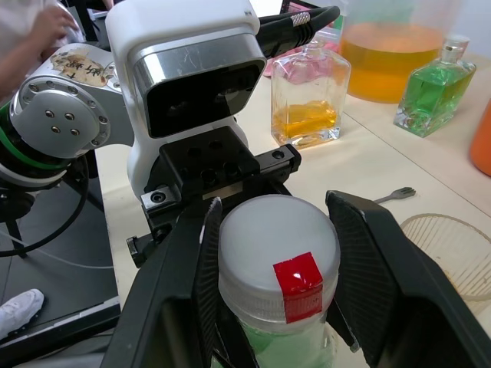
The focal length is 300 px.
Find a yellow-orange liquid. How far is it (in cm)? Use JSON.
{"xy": [297, 123], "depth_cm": 41.5}
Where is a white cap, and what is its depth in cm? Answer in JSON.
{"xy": [273, 234], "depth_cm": 8.8}
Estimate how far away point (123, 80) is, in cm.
9.8
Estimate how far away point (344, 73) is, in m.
0.397
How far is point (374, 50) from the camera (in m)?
0.473
